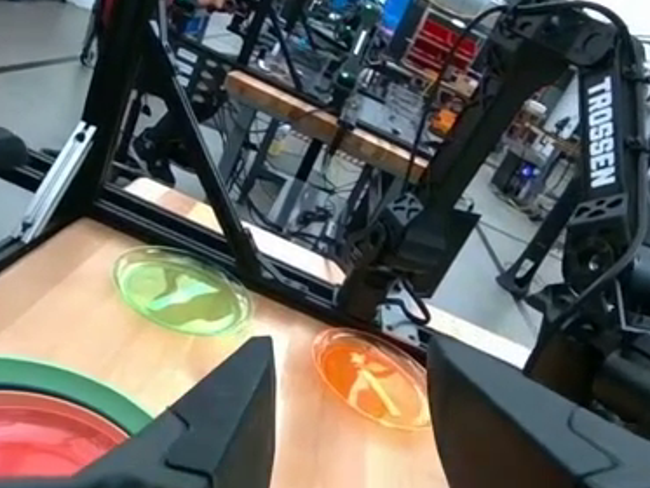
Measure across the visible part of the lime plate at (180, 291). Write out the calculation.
Physical span: about 15.3 cm
Opposite edges: (113, 270), (249, 315)
Span in the image = sqrt((249 - 113)^2 + (315 - 270)^2) = 143 px
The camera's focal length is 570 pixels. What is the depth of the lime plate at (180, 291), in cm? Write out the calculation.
Distance = focal length * physical span / span in the image = 570 * 15.3 / 143 = 61.0 cm
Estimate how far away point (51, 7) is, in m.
5.243
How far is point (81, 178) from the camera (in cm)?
64.5
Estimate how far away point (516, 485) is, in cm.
7.1
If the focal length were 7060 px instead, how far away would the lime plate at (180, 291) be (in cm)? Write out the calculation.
Distance = focal length * physical span / span in the image = 7060 * 15.3 / 143 = 755.4 cm
